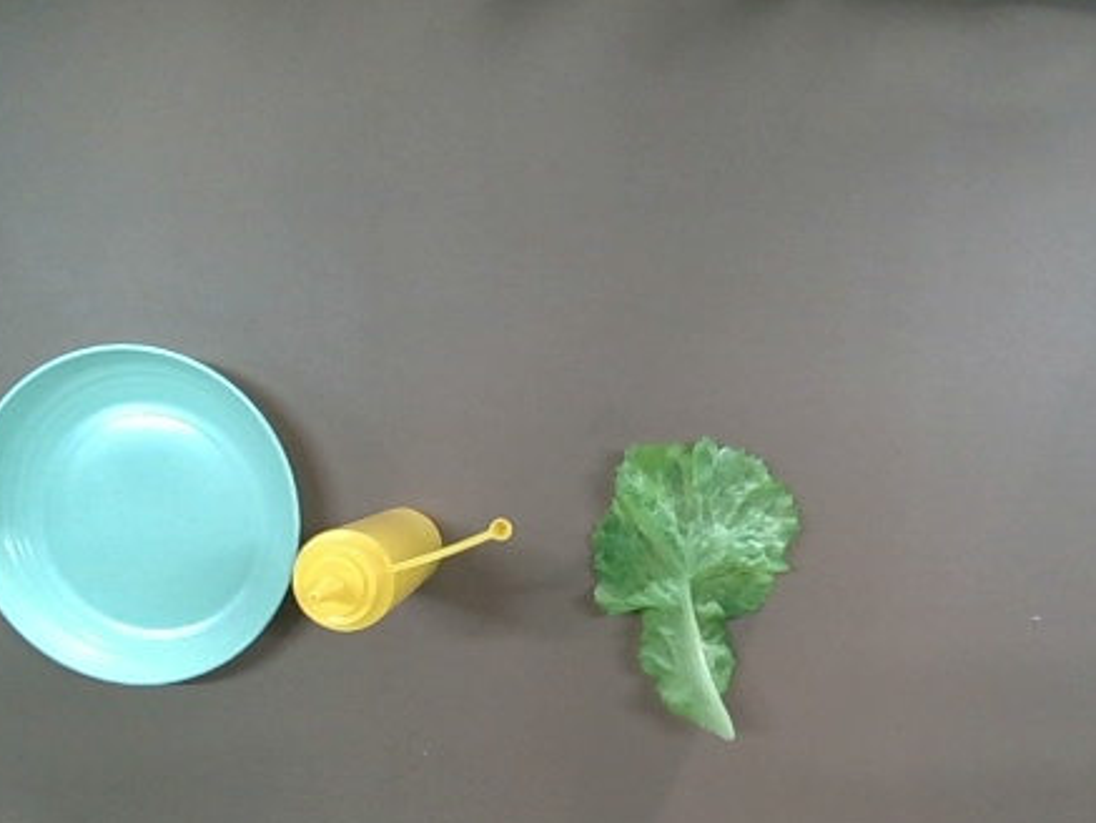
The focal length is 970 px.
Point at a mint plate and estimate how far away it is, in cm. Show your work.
Position in the image: (129, 513)
Edges: (91, 675), (172, 351)
Apparent span = √((172 − 91)² + (675 − 351)²) = 334 px
Actual span ≈ 19.8 cm
Distance from the camera = focal length × actual span / apparent span = 970 × 19.8 / 334 = 57.5 cm
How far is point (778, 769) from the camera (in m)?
0.60
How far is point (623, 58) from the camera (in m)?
0.55
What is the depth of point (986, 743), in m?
0.59
